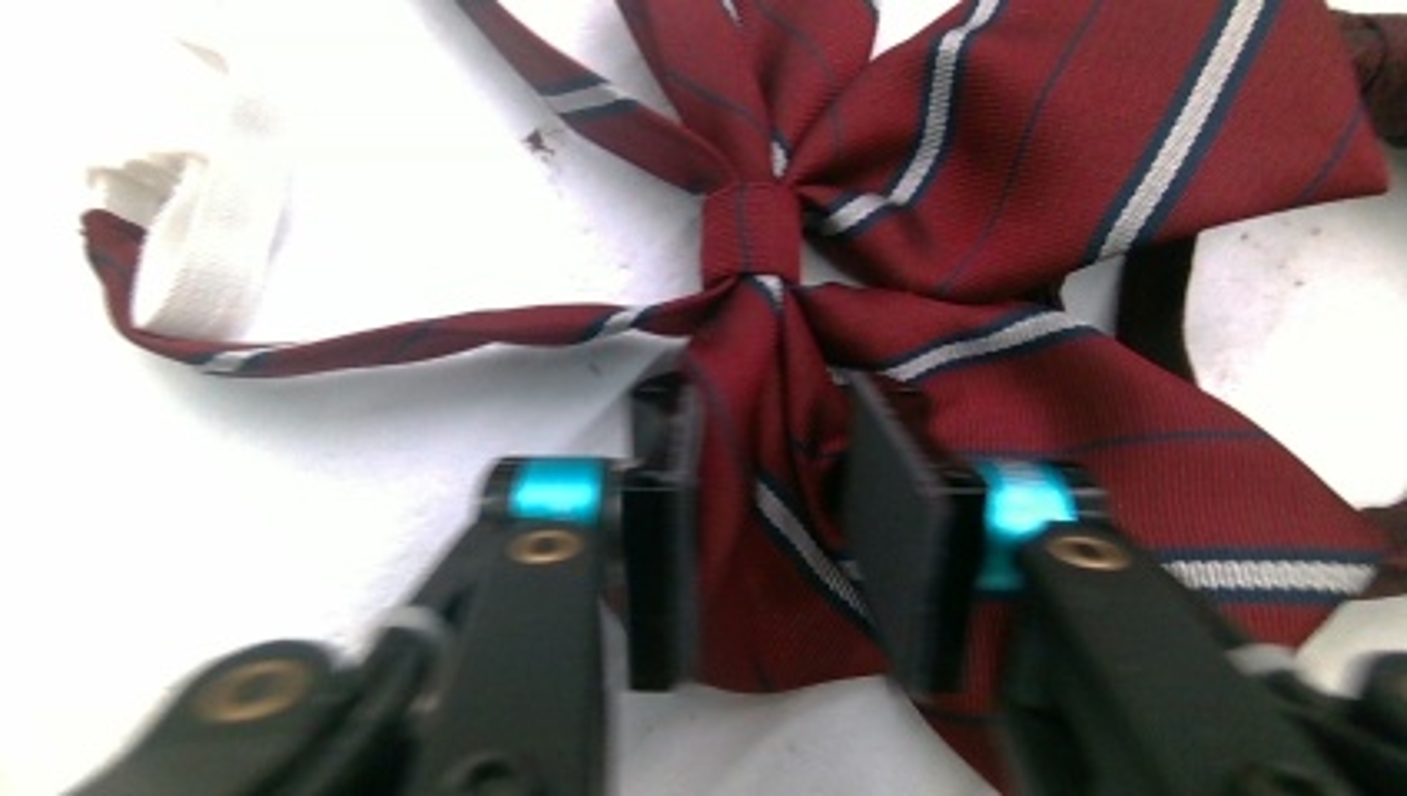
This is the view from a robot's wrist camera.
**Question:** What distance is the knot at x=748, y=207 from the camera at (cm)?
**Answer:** The depth is 10.0 centimeters.

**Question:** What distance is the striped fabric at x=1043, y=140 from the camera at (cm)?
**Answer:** The depth is 9.9 centimeters.

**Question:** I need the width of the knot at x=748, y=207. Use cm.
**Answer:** That'd be about 1.3 centimeters.

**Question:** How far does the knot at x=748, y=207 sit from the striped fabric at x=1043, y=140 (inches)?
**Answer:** I'd say 1.6 inches.

